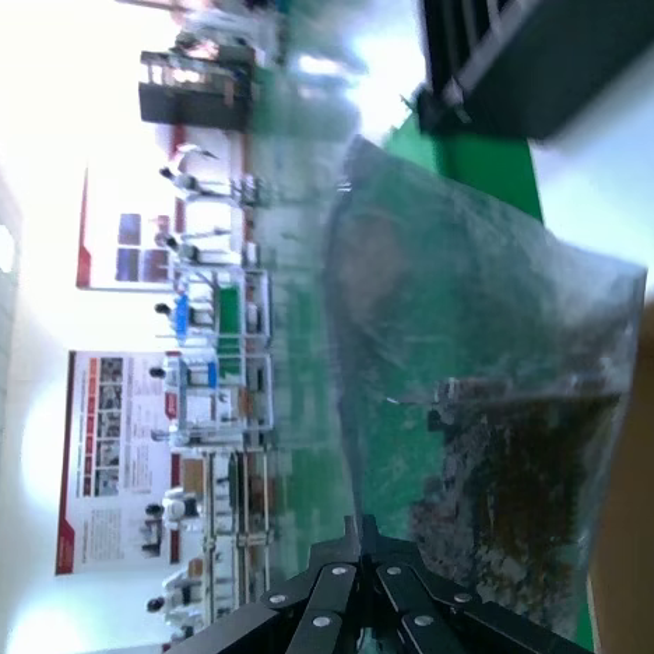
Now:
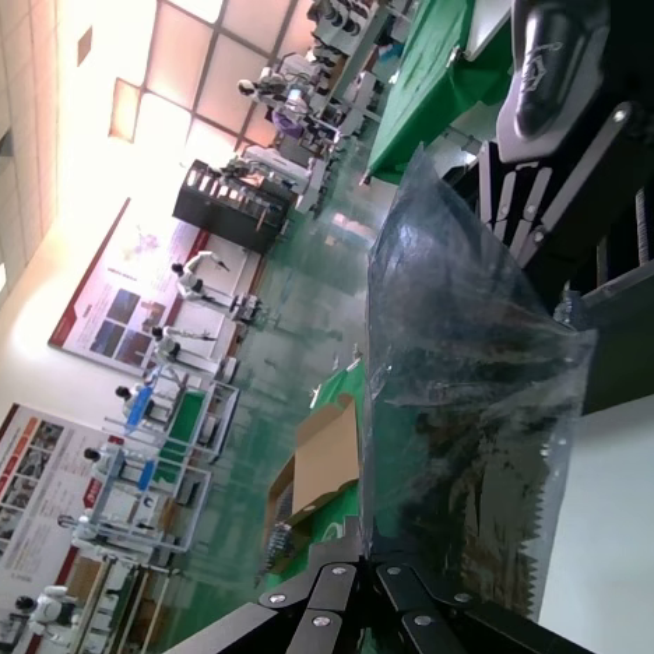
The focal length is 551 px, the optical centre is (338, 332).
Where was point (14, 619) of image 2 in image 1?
[150, 524]
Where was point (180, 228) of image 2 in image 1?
[154, 131]
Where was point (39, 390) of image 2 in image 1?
[87, 332]
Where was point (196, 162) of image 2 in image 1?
[143, 54]
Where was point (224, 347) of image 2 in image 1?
[239, 235]
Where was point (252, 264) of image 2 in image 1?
[236, 144]
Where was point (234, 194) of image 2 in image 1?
[194, 77]
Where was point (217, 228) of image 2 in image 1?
[189, 118]
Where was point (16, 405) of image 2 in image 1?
[73, 352]
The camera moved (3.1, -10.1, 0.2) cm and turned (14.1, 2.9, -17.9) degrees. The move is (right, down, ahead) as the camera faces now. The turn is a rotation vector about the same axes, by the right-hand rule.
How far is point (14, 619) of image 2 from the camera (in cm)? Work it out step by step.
Same point in image 1: (150, 524)
Lens distortion: small
Corrected for the turn = (150, 524) rotated by (-14.1, -2.9, 17.9) degrees = (15, 612)
Shift in y = 612 - 619 = -7 px, too small to triangulate
Depth ≈ 603.6 cm
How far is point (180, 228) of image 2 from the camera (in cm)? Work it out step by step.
Same point in image 1: (154, 131)
Lens distortion: small
Corrected for the turn = (154, 131) rotated by (-14.1, -2.9, 17.9) degrees = (183, 223)
Shift in y = 223 - 228 = -5 px, too small to triangulate
Depth ≈ 829.0 cm
